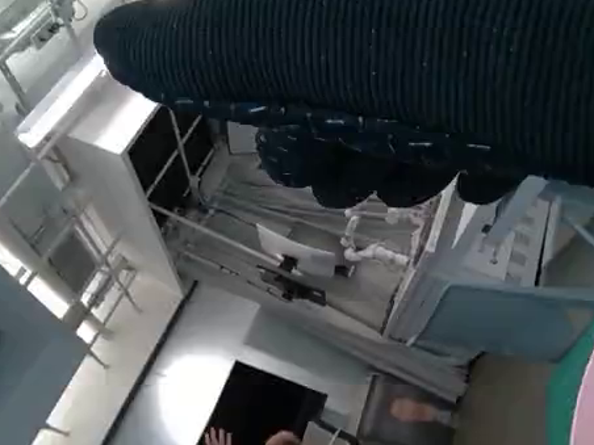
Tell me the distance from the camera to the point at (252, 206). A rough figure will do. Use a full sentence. From the lens, the point at (252, 206) is about 15 ft away.
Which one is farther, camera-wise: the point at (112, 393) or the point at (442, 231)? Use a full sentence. Between the point at (112, 393) and the point at (442, 231), the more distant from the lens is the point at (112, 393).
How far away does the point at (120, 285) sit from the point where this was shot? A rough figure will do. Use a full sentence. The z-distance from the camera to the point at (120, 285) is 14 ft.
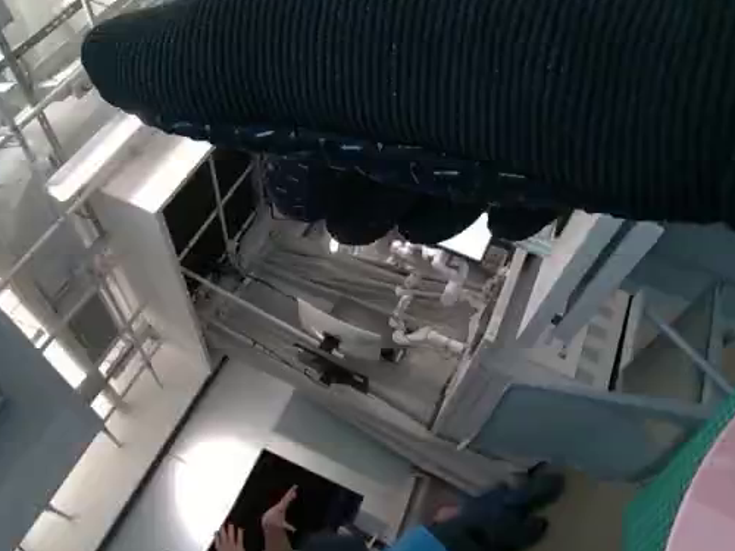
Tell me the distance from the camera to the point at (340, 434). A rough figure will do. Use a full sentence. From the lens, the point at (340, 434) is about 14 ft away.
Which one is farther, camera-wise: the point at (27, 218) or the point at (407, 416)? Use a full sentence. Between the point at (27, 218) and the point at (407, 416), the more distant from the lens is the point at (407, 416).
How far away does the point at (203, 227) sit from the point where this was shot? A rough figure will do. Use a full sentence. The z-distance from the camera to the point at (203, 227) is 13 ft.
